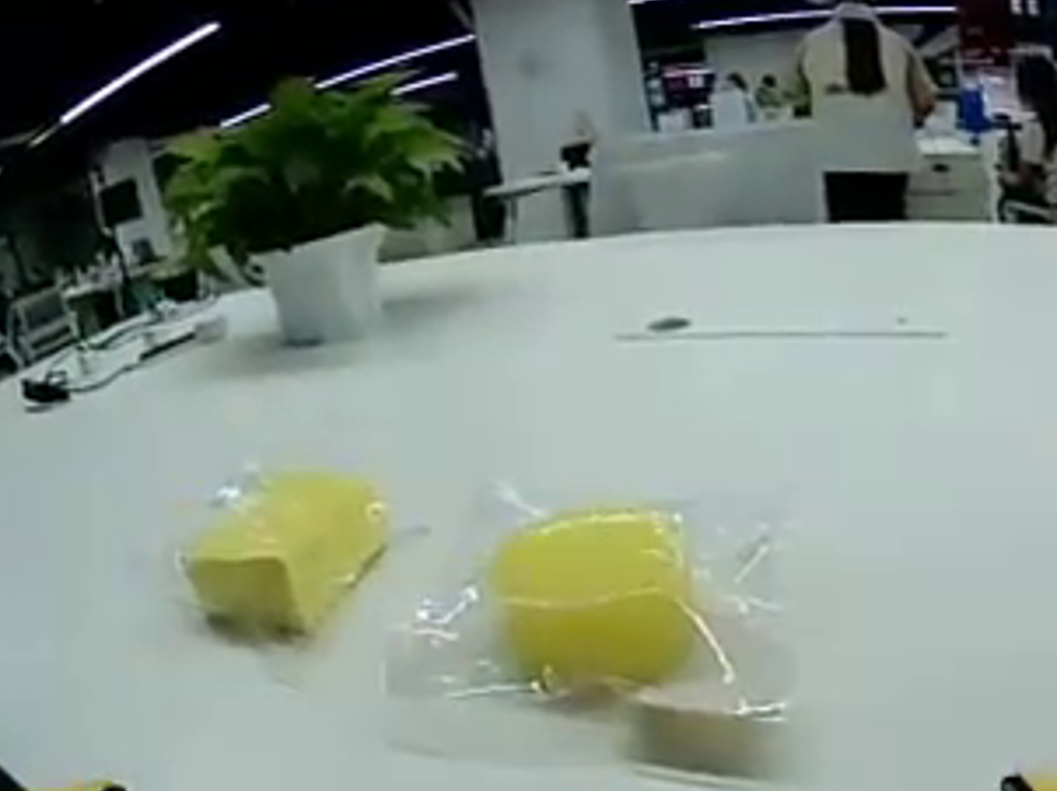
> If this photo were rotated a quarter turn counterclockwise, would the yellow silicone block at <596, 586> end up below or above the potted plant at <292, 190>?
above
> Under the convention that brightness falls off with distance from the lens in a depth image, which object shows up more dimly, the potted plant or the yellow silicone block at <596, 586>?
the potted plant
> Does the potted plant lie within pixel columns width / 2 to width?
no
> A rangefinder aimed at the potted plant accidentally measured the yellow silicone block at <596, 586> instead. Is the resulting reading for the potted plant too low or too high?
too low
> If you swept your eyes down from the top edge of the picture, which of the yellow silicone block at <596, 586> or the potted plant would you come to first?
the potted plant
